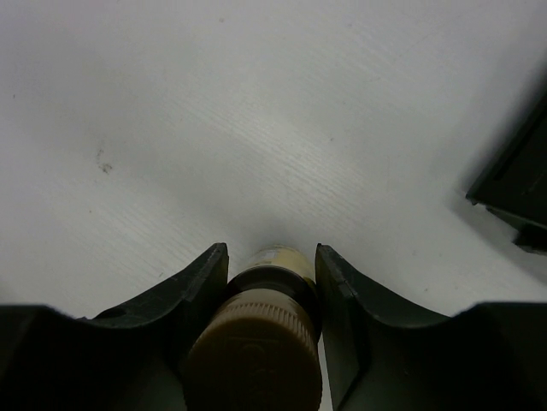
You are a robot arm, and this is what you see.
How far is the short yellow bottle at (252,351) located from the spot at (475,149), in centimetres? 22.0
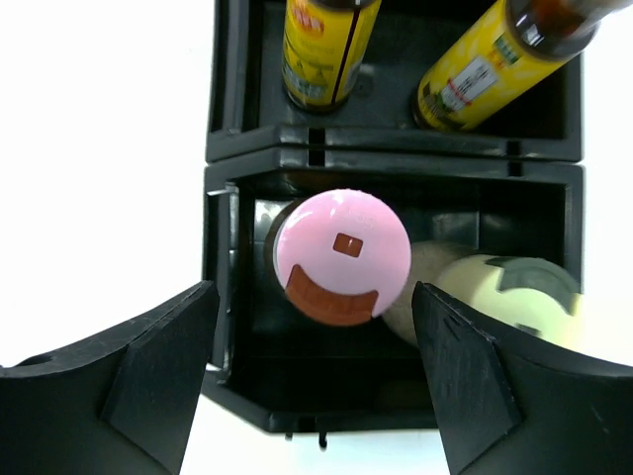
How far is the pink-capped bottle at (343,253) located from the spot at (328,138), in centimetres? 5.8
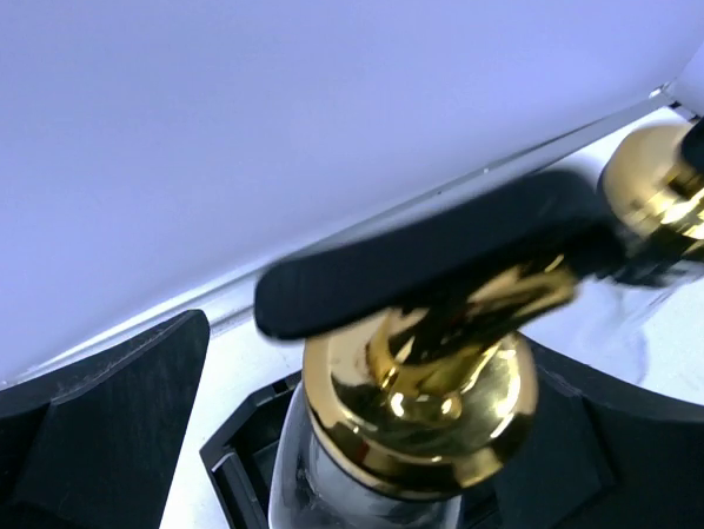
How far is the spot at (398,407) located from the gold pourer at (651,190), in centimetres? 6.5
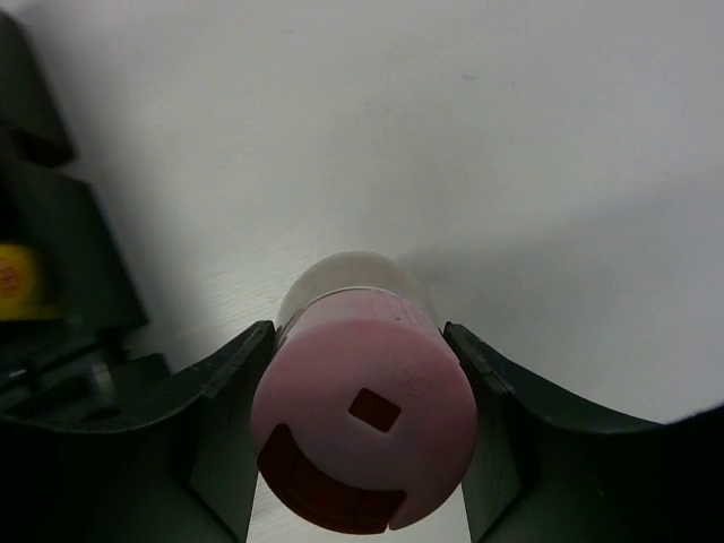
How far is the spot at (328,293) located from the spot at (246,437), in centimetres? 4.0
